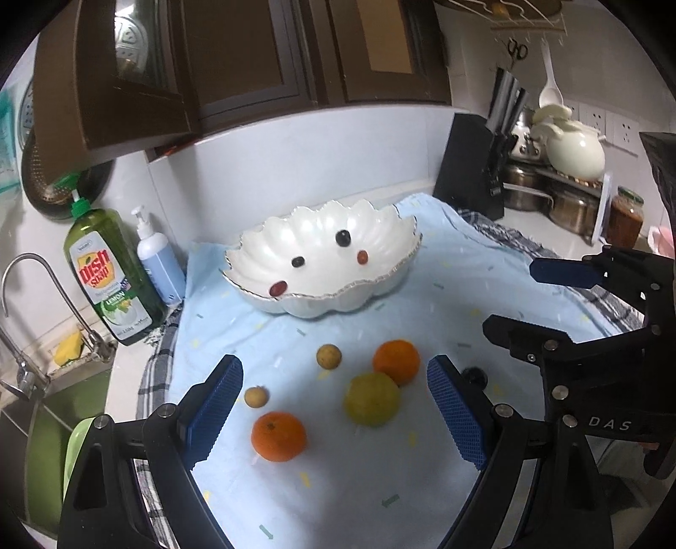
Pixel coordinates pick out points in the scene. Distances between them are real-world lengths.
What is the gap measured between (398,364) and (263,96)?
0.599 metres

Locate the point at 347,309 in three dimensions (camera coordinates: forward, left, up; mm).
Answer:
(300, -14, -26)

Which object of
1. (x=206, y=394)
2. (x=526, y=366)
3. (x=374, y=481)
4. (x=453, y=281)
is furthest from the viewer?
(x=453, y=281)

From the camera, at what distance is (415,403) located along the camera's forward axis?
21.3cm

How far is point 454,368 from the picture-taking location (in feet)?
0.319

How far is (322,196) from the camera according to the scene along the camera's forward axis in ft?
1.643

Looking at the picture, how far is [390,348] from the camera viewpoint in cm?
23.1

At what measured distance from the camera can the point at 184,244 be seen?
16.50 inches

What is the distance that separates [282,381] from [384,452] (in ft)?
0.415

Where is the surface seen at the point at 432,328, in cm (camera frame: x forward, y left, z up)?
(28.0, -11.2, -4.7)

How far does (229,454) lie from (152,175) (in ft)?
1.401

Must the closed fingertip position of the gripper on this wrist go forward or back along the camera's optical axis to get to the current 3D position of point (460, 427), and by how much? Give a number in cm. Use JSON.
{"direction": "back", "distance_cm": 5.7}

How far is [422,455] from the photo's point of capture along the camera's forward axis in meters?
0.172

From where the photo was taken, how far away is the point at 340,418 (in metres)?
0.214

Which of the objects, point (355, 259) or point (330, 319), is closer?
point (330, 319)

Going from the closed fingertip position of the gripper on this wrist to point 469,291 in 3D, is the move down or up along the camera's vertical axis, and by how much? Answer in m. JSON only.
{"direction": "up", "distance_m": 0.029}

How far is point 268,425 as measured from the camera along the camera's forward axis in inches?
7.18

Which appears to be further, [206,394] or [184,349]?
[184,349]

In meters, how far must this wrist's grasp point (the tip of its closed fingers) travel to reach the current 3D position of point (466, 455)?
0.082

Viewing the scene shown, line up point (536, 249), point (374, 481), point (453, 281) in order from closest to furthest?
point (374, 481), point (453, 281), point (536, 249)

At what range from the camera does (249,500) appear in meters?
0.151

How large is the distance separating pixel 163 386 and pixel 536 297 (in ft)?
1.663

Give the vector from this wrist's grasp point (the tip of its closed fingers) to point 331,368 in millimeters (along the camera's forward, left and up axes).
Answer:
(126, 4, -48)

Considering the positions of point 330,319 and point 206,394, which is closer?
point 206,394

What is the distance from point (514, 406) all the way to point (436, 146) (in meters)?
0.605

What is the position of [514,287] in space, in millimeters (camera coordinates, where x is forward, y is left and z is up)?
(304, -254, -1)

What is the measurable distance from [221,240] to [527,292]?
51.9 cm
